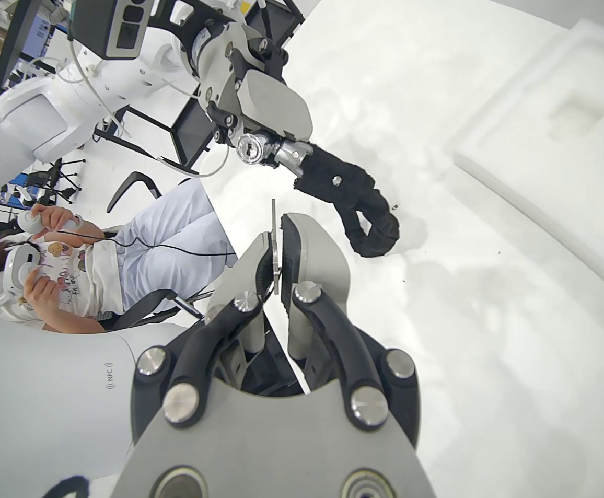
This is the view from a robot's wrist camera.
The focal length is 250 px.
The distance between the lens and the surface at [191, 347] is 6.9 centimeters.
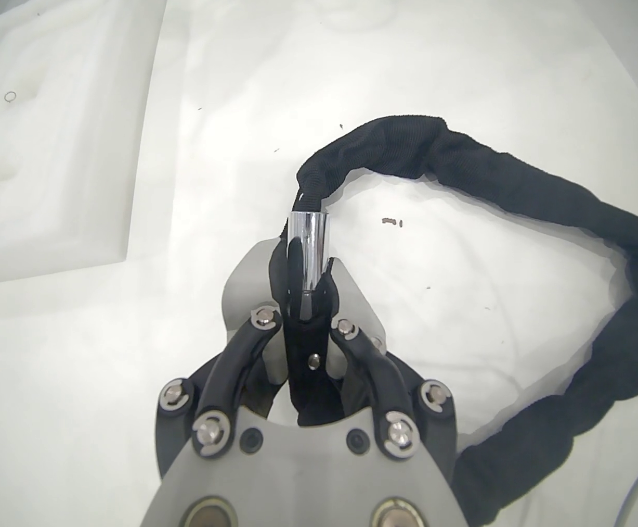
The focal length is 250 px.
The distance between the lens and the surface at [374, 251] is 14.5 centimeters.
